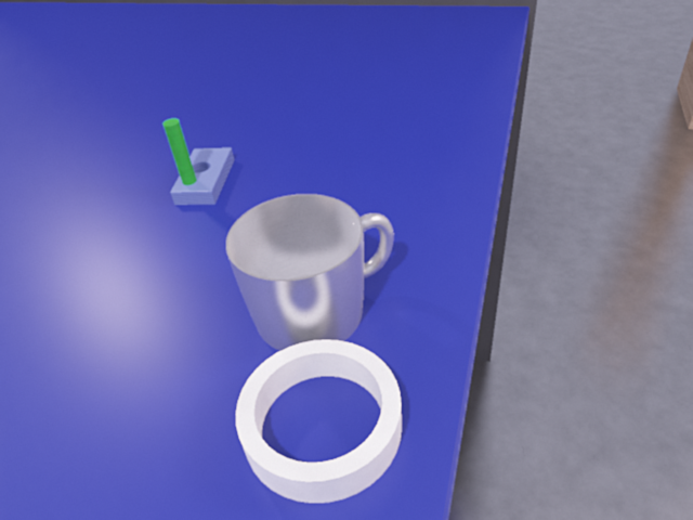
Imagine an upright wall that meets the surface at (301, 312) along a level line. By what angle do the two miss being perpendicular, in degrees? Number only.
86

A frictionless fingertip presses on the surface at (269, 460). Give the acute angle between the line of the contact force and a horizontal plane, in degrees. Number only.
90

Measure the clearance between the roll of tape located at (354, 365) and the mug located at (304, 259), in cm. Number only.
0.7

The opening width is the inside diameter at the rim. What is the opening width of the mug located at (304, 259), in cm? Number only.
8.7

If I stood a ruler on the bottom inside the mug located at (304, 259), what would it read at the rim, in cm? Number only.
7.2

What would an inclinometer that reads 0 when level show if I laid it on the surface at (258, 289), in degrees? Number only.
88

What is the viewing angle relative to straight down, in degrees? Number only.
49

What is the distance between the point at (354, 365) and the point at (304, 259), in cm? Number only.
11.2

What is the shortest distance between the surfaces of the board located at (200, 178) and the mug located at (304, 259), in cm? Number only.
13.7

